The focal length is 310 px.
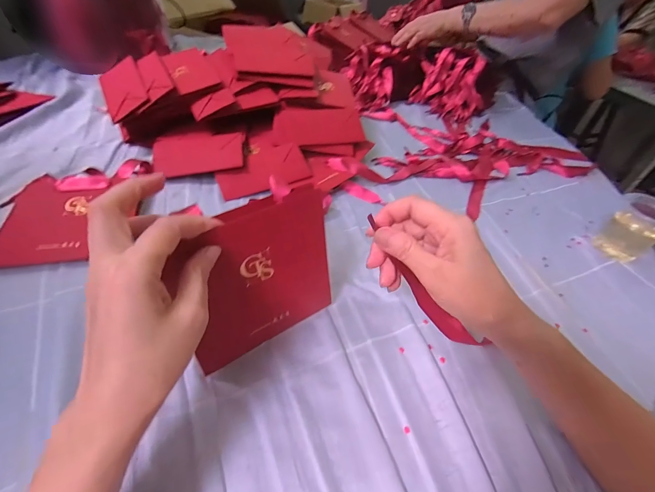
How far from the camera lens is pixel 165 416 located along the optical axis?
0.25 meters

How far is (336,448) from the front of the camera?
0.25 m

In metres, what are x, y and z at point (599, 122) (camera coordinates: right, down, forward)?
(1.851, -0.842, 2.101)

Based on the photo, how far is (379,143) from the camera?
2.077ft

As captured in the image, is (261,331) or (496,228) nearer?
(261,331)

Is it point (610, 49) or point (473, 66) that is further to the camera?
point (610, 49)

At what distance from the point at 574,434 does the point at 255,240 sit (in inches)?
11.17

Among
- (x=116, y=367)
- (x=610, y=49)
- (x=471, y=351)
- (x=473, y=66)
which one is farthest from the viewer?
(x=610, y=49)

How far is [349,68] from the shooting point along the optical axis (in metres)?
0.77

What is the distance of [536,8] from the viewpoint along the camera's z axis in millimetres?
653

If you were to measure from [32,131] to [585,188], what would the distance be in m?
0.98

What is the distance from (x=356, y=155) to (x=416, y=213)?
1.076 feet

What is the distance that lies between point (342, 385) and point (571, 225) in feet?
1.45

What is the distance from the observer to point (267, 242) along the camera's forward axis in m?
0.25

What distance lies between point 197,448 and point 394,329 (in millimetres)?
205

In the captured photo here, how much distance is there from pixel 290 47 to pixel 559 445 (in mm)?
683

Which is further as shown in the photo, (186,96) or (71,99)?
(71,99)

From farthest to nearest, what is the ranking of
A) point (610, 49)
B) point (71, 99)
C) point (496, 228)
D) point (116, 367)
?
point (610, 49)
point (71, 99)
point (496, 228)
point (116, 367)

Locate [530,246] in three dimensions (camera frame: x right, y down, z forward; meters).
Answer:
(0.291, 0.001, 0.443)

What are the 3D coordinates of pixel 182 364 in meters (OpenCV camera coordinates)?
(-0.081, 0.066, 0.173)

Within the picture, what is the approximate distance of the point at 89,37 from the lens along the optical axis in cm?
70.4

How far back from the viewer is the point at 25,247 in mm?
357

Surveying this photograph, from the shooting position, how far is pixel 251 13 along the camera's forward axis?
1.74 metres
